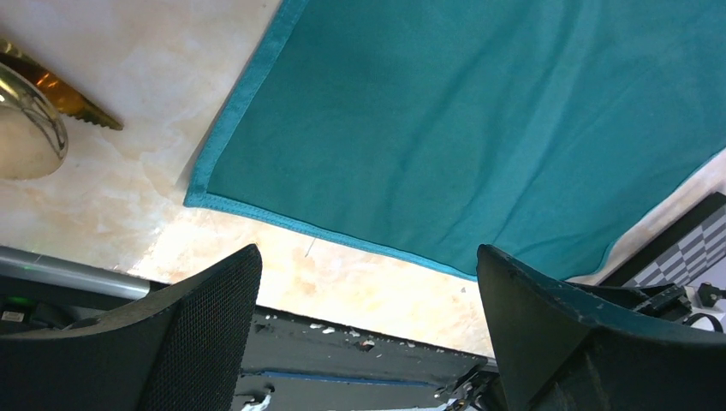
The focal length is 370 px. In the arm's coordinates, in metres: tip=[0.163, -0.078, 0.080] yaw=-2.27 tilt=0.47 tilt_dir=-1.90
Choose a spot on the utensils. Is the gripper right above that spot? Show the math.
Utensils: pixel (30, 138)
Going straight down, the gripper lands at: (314, 166)
Offset right in the image ≈ -0.099 m
Offset up in the image ≈ 0.048 m
Image right, in the arm's axes = (cos(yaw), sin(yaw)) = (cos(-2.27), sin(-2.27)) = (-0.644, -0.765)
Image up, in the arm's axes = (-sin(yaw), cos(yaw)) = (0.765, -0.644)
Move = offset right · image right + offset up · image up = -0.099 · (-0.644, -0.765) + 0.048 · (0.765, -0.644) = (0.100, 0.045) m
New position = tip + move = (0.163, -0.078) + (0.100, 0.045) = (0.263, -0.033) m
Length of the move = √(0.100² + 0.045²) = 0.110 m
Lined up (within 0.02 m)? 0.110 ≥ 0.02, so no
